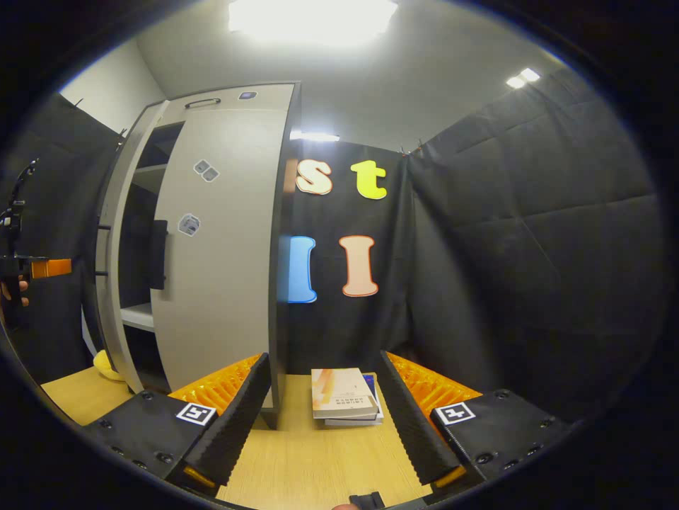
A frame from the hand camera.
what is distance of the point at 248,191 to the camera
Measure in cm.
about 42.5 cm

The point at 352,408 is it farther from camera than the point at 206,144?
yes

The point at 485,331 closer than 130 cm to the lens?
yes

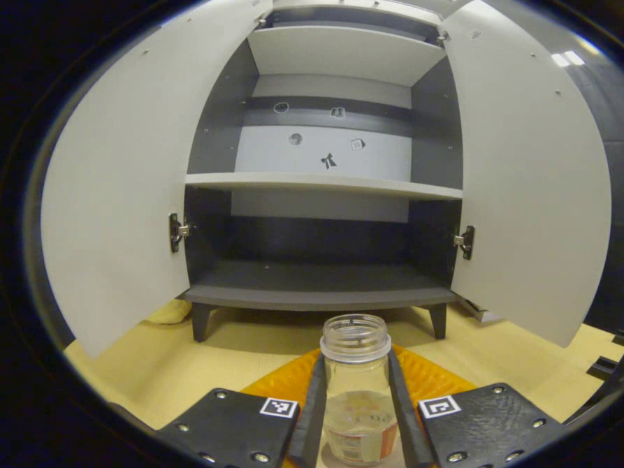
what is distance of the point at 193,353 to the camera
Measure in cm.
about 33.6 cm

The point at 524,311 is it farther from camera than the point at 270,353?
no

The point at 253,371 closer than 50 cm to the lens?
yes

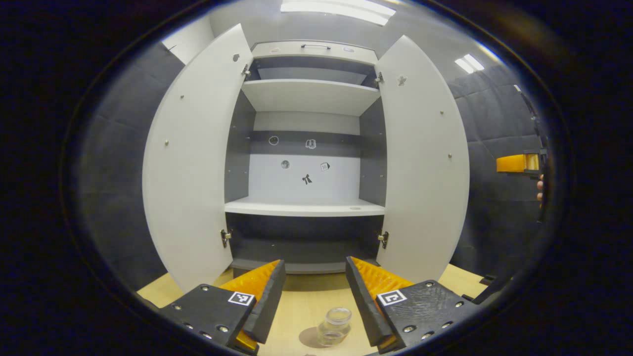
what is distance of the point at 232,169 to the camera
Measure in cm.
about 48.5 cm

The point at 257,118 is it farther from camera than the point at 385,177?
yes

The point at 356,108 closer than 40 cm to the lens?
no

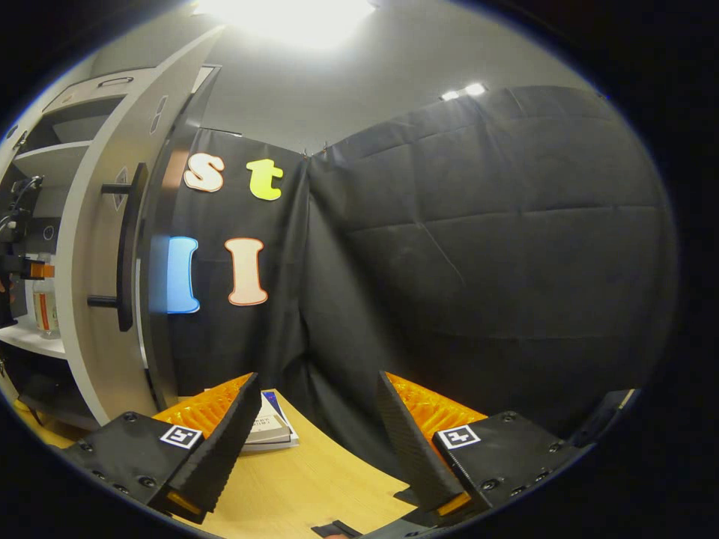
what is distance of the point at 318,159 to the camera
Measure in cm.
about 115.6 cm

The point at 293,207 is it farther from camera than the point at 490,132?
yes

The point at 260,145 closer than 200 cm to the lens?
yes

